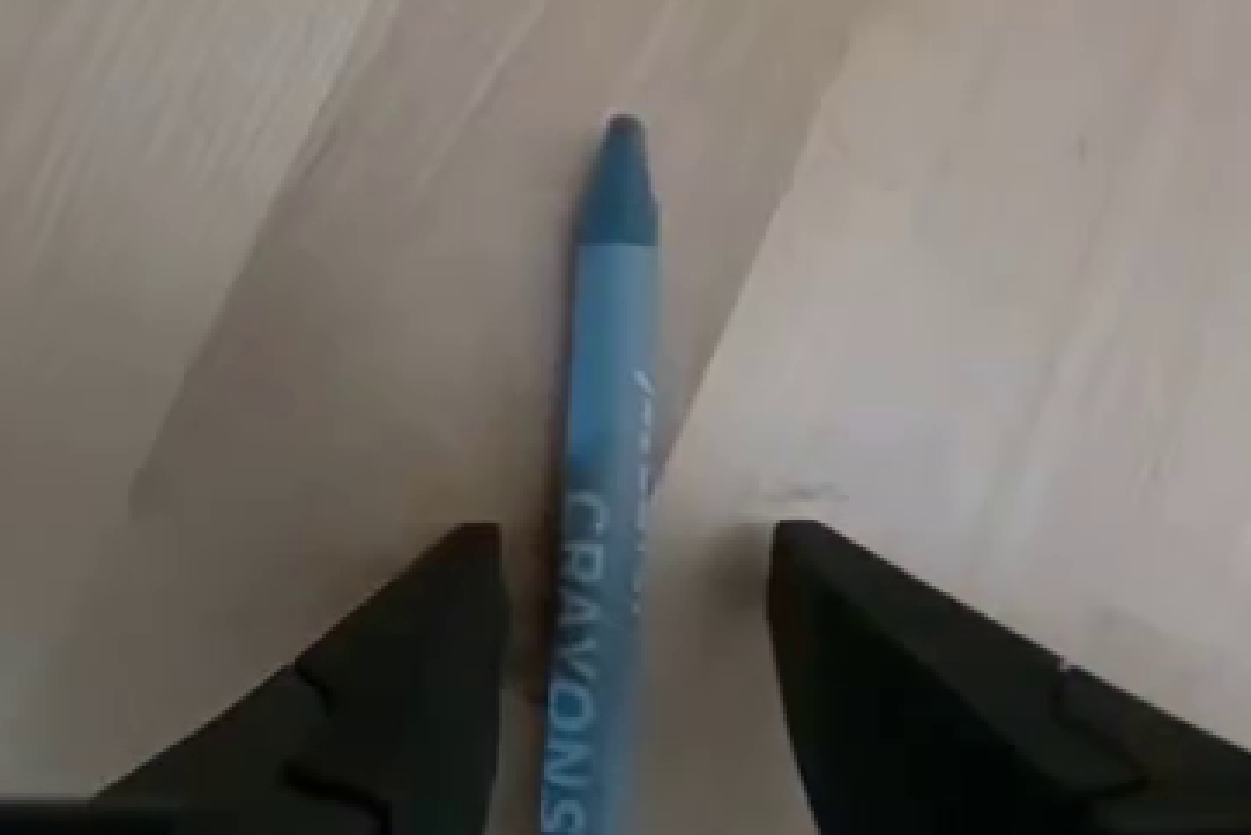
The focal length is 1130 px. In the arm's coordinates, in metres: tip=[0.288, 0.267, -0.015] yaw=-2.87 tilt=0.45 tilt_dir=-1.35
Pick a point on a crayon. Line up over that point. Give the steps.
Crayon: at (597, 497)
Going straight down, the gripper lands at: (629, 568)
Error right in the image ≈ -0.003 m
Error up in the image ≈ 0.006 m
Image right, in the arm's axes = (cos(yaw), sin(yaw)) = (cos(-2.87), sin(-2.87)) = (-0.963, -0.268)
Image up, in the arm's axes = (-sin(yaw), cos(yaw)) = (0.268, -0.963)
Move = error right · image right + error up · image up = -0.003 · (-0.963, -0.268) + 0.006 · (0.268, -0.963) = (0.004, -0.005) m
Target = tip + move = (0.288, 0.267) + (0.004, -0.005) = (0.292, 0.262) m
Length of the move = √(0.004² + (-0.005)²) = 0.006 m
Lined up before the move (within 0.02 m)? 0.006 < 0.02, so yes
